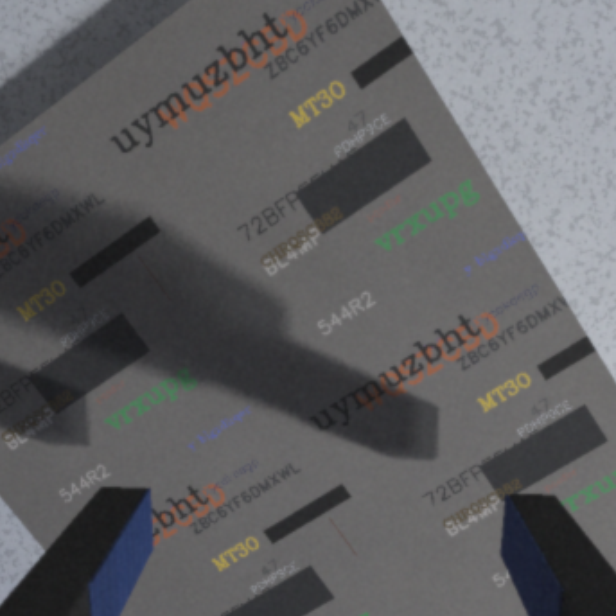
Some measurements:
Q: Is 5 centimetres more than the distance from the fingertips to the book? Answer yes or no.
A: yes
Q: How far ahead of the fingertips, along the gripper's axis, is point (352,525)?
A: 2.6 centimetres
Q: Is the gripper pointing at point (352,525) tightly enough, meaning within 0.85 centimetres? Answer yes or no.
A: no
